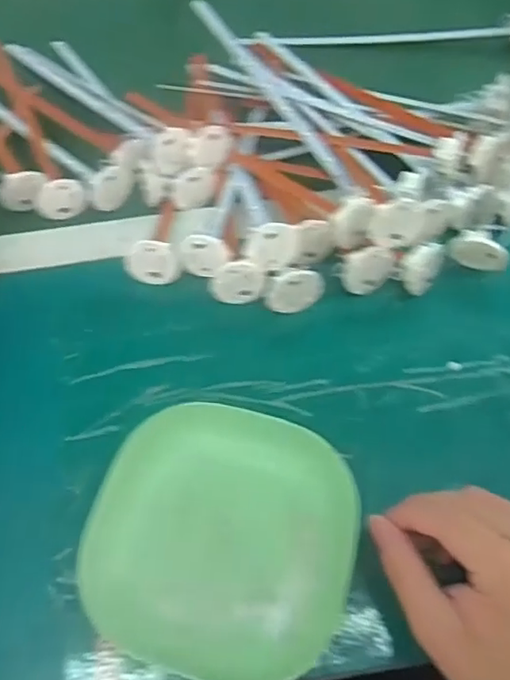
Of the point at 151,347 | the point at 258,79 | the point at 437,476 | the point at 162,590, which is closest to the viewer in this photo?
the point at 162,590

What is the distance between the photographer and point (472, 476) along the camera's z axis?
1.293ft

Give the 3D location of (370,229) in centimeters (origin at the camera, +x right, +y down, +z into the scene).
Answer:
(8.1, -7.8, 43.2)

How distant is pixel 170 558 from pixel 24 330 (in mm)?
198

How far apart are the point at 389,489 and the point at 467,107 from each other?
1.089 feet

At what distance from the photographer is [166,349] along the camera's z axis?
448 mm

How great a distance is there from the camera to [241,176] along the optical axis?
0.502 metres

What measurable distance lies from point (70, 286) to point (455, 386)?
0.931 ft

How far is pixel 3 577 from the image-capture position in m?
0.369

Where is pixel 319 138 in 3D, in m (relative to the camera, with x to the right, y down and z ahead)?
(0.053, -0.166, 0.500)

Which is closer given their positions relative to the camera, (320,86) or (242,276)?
(242,276)

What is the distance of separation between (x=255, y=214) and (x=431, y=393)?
18.5 centimetres

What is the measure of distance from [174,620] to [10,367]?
8.15 inches

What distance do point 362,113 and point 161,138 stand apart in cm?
18.0

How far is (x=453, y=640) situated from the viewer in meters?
0.302

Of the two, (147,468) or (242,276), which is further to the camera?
(242,276)

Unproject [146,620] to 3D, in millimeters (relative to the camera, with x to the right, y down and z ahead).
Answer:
(-60, 153, 343)

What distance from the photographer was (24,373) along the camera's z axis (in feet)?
1.415

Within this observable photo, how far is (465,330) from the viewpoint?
442 millimetres

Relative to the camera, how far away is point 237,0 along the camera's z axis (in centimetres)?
86.1

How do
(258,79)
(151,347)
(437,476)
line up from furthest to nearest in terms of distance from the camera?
1. (258,79)
2. (151,347)
3. (437,476)

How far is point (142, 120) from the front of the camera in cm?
53.3

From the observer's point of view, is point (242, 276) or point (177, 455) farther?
point (242, 276)
